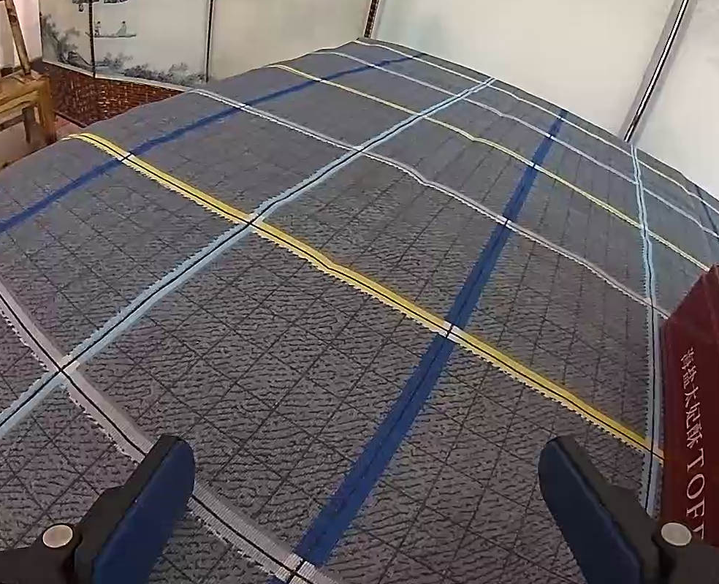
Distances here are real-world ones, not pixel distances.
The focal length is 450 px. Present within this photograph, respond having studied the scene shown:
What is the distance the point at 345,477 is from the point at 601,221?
0.887 ft

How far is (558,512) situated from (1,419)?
0.562 feet

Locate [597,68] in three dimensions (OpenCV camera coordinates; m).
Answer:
(0.381, -0.368, 0.590)

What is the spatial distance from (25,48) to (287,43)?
4.596ft

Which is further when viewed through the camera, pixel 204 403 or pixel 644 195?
pixel 644 195

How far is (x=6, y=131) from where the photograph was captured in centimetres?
138.7

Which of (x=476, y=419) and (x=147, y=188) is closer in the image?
(x=476, y=419)

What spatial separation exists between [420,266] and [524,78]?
62.8 cm

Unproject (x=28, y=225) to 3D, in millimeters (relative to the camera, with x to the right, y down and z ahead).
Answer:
(-167, -36, 181)

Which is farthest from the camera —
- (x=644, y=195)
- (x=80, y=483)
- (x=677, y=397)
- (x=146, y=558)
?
(x=644, y=195)

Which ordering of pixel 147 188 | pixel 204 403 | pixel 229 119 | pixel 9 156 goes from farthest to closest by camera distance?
pixel 9 156, pixel 229 119, pixel 147 188, pixel 204 403

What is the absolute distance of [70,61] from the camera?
4.029ft

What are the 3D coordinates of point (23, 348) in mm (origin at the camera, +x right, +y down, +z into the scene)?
(-126, 19, 133)

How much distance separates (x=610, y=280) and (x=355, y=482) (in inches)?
7.81

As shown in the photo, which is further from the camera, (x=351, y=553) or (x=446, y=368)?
(x=446, y=368)

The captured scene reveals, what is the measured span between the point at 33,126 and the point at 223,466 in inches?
74.88

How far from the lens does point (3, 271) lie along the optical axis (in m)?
0.16

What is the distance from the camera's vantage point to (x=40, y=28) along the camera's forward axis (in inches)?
47.56

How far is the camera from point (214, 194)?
0.22 meters

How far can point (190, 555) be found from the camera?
10.0 cm

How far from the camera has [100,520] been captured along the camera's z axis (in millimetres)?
68

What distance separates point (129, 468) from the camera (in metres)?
0.11

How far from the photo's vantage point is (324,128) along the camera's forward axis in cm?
30.6
